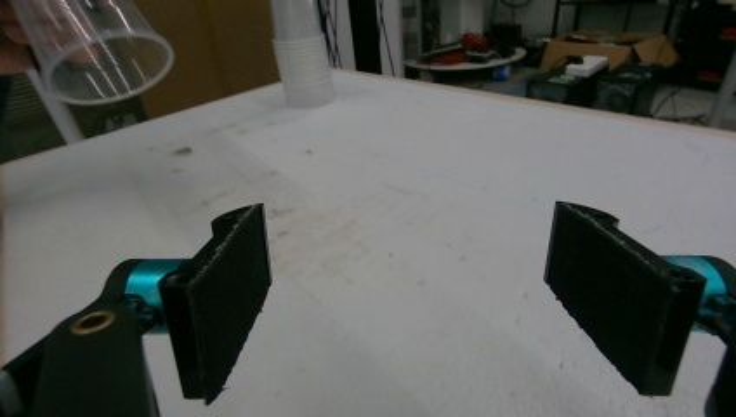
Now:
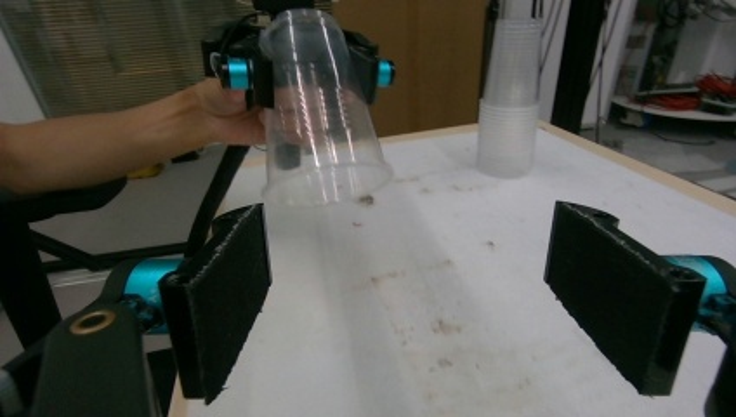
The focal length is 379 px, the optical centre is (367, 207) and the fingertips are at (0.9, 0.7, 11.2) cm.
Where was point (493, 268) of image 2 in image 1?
[316, 166]
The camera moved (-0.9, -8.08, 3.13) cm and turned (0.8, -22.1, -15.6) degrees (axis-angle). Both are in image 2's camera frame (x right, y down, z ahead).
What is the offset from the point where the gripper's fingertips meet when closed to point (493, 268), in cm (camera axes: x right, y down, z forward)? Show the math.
In image 1: (316, 166)
Lens distortion: small
Without the rotation = (316, 166) rotated by (-0.8, 22.1, 15.6) degrees = (475, 178)
Shift in y = 178 - 268 = -90 px
Pixels from centre = 178 - 207 = -29 px
Depth = (focal length * move down - pixels from centre * move ahead) / shift = (379 * (-8.08) - (-29) * 3.13) / (-90) = (-3062.32 - (-90.77)) / (-90) = -2971.55 / (-90) = 33.0 cm
Right of the camera = (x - centre x) * depth / focal length = (493 - 367) * 33.0 / 379 = 11.0 cm
Down from the camera = (y - centre y) * depth / focal length = (268 - 207) * 33.0 / 379 = 5.3 cm
Offset = (right, down, depth) - fingertips = (11.0, 5.3, 33.0) - (0.9, 0.7, 11.2) = (10.1, 4.6, 21.8) cm
If I closed now, would that point be between the fingertips? no
